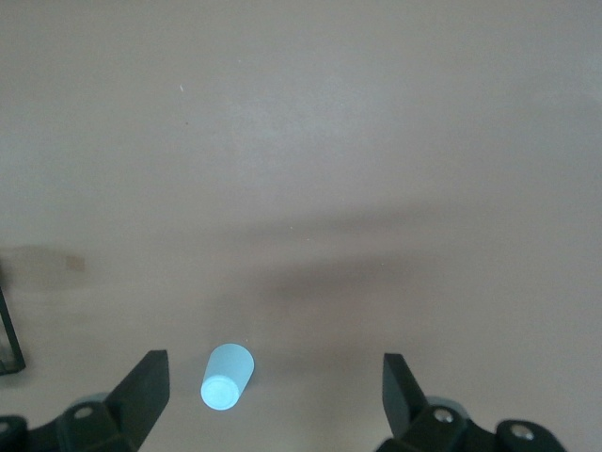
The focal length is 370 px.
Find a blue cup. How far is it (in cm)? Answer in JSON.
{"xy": [230, 364], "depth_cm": 55.7}
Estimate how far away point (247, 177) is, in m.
0.554
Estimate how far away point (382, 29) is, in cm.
51.5
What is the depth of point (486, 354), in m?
0.599
